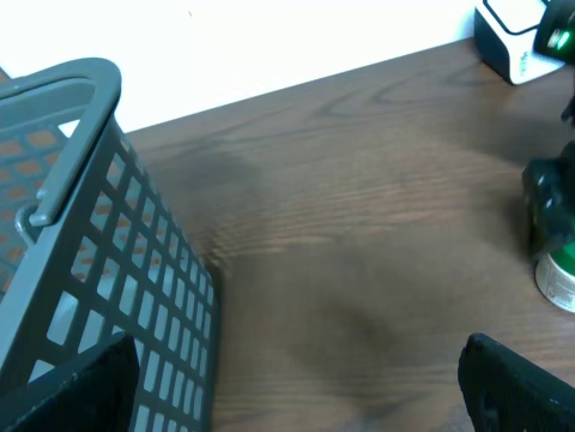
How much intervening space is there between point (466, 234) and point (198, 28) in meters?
0.518

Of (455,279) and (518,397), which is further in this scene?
(455,279)

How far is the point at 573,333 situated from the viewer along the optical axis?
0.335 metres

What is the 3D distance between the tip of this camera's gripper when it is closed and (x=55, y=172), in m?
0.173

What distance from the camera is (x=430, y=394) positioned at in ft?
1.120

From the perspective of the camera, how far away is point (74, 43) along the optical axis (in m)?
0.652

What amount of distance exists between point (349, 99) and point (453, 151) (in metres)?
0.206

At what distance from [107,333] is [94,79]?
0.572ft

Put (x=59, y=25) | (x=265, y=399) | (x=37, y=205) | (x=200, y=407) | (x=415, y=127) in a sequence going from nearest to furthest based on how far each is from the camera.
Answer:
(x=37, y=205) < (x=200, y=407) < (x=265, y=399) < (x=415, y=127) < (x=59, y=25)

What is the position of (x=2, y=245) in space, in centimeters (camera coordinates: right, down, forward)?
(-31.6, 3.3, 43.4)

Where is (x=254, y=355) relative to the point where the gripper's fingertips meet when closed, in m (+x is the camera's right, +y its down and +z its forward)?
(-0.036, 0.115, 0.320)

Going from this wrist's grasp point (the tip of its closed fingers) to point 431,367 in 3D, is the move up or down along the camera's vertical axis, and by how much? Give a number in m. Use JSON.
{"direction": "down", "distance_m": 0.106}

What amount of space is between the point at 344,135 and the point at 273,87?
0.205 m

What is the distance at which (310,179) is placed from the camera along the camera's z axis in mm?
548

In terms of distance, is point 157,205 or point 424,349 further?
point 424,349

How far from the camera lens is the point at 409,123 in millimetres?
557

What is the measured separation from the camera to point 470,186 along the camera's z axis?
1.508 ft

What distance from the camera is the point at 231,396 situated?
39.5 centimetres

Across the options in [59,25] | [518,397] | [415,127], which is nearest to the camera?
[518,397]

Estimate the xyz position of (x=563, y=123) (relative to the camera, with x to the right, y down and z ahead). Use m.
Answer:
(0.344, -0.116, 0.473)

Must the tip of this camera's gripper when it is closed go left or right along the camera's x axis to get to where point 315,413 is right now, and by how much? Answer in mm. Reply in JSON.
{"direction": "right", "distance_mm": 25}

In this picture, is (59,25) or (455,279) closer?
(455,279)

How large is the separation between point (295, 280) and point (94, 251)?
0.830 feet

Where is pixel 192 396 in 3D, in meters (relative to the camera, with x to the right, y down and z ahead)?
(-0.084, 0.159, 0.344)

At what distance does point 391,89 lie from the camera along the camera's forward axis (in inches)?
24.20

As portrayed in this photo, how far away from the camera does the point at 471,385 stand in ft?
0.290

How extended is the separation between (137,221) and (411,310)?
274mm
